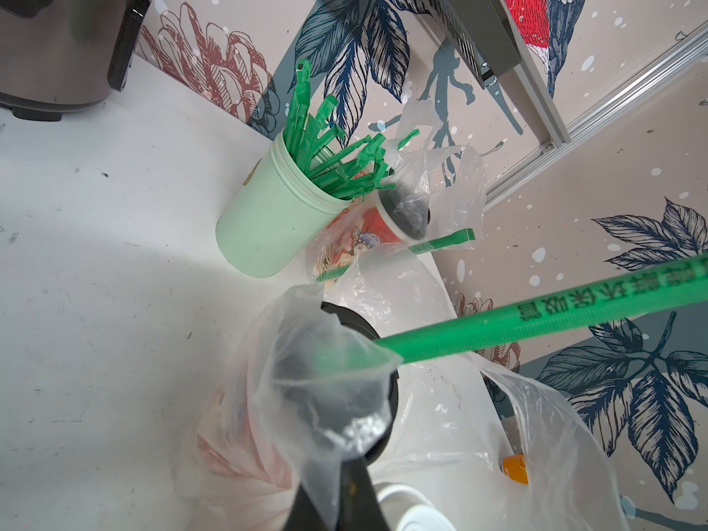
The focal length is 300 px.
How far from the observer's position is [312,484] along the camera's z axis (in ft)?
0.221

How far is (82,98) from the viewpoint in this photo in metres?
0.282

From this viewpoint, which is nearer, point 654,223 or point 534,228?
point 654,223

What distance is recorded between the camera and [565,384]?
26.18 inches

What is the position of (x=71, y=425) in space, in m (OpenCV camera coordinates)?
(-0.202, 0.107, 0.198)

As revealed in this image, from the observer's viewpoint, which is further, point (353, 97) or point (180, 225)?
point (353, 97)

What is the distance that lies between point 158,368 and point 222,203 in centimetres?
23.1

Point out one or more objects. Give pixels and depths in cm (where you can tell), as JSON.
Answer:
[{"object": "black lid", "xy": [356, 322]}, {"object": "black-lidded cup", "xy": [404, 211], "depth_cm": 37.5}, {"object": "straw", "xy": [552, 308], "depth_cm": 10.1}]

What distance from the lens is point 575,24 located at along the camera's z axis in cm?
61.4

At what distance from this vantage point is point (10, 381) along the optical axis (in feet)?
0.611

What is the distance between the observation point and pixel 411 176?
372 mm

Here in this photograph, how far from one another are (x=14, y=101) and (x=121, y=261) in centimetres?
16.2

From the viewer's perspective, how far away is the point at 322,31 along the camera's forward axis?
0.520m

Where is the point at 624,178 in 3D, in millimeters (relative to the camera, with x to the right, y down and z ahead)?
(581, -178, 691)

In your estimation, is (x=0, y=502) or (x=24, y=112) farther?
(x=24, y=112)

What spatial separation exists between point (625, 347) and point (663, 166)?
352mm

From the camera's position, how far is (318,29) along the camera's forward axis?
517 mm

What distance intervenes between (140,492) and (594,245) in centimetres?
85.1
